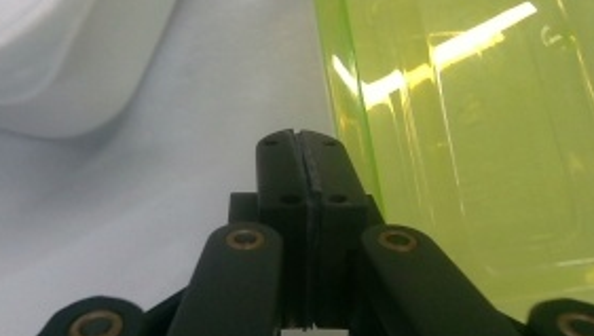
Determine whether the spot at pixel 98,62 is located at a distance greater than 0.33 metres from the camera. Nope.
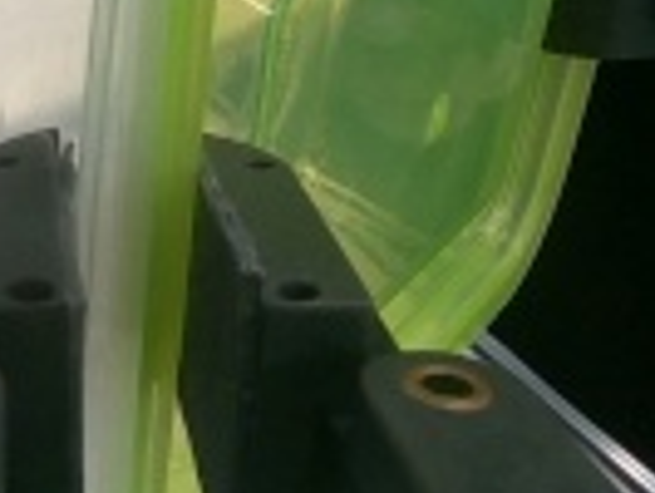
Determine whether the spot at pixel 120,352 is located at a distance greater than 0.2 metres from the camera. Nope.
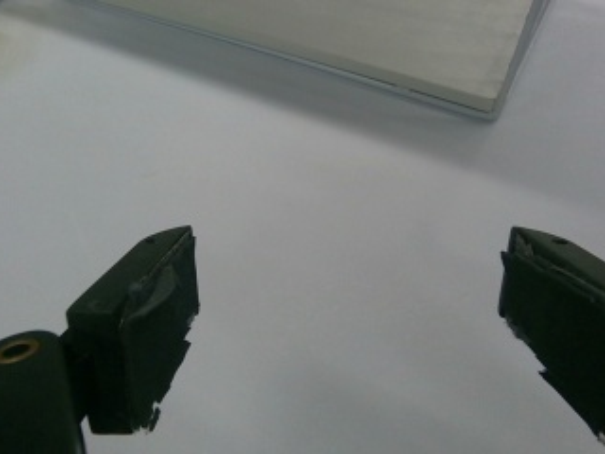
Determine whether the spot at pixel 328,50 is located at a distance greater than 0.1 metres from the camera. Yep.
